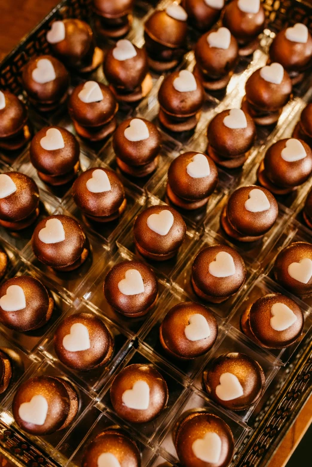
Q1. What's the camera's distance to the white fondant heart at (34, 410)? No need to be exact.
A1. about 30 cm

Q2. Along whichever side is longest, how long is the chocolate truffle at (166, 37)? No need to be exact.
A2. about 4 cm

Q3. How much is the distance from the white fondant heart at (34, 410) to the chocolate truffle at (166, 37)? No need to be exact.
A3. about 21 cm

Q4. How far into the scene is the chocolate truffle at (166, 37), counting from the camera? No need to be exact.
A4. about 37 cm

